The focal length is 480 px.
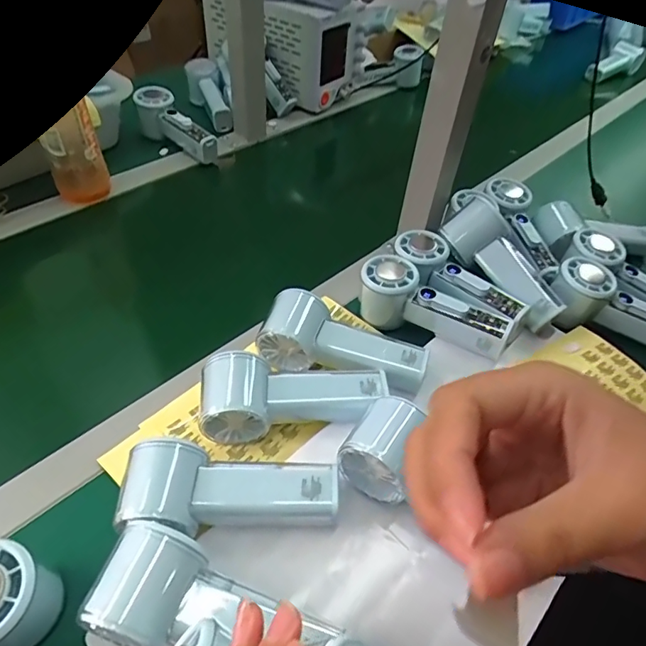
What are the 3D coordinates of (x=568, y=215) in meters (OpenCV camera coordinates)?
(0.297, -0.130, 0.580)

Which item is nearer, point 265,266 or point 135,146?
point 135,146

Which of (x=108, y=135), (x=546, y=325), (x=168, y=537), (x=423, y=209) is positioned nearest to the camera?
(x=168, y=537)

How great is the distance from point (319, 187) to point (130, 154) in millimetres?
370

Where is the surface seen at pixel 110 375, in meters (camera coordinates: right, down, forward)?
(-0.487, 0.121, 1.101)

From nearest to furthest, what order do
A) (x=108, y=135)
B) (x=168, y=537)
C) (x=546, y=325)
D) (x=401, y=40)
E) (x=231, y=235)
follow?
(x=168, y=537) → (x=546, y=325) → (x=108, y=135) → (x=401, y=40) → (x=231, y=235)

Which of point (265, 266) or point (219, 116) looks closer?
point (219, 116)

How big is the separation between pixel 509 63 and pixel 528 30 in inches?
3.32

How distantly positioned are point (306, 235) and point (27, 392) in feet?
2.21

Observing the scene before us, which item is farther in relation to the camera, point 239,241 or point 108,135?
point 239,241

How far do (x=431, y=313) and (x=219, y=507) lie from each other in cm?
26.3

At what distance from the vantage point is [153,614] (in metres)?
0.27

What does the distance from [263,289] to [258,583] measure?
0.84 metres

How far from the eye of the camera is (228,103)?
0.75m

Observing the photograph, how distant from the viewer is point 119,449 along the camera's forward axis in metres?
0.39

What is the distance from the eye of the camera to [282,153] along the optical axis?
906 mm

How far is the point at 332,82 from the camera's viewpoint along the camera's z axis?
0.82m

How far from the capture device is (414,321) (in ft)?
1.59

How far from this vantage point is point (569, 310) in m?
0.50

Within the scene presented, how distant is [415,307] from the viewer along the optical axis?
47.4 cm

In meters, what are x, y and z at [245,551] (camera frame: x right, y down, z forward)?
(-0.054, 0.161, 0.339)

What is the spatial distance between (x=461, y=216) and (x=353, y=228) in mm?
474

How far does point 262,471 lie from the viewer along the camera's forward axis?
13.61 inches
